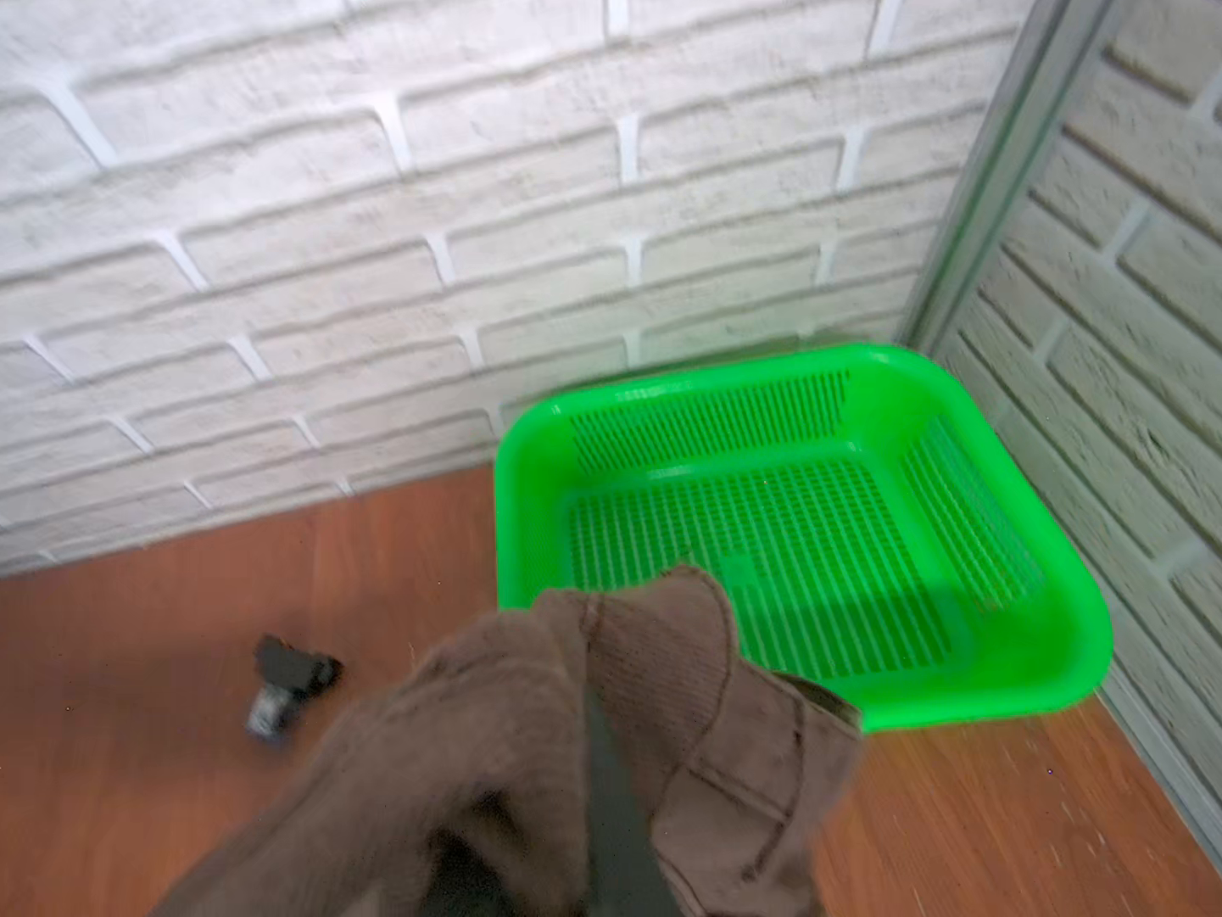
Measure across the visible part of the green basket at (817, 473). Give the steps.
Real size ≈ 38.1 cm
Edges: (498, 576), (1052, 518)
Apparent size = √((1052 − 498)² + (576 − 518)²) = 557 px
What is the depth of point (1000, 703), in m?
0.324
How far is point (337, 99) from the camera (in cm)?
34.7
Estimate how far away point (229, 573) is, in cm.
57.0
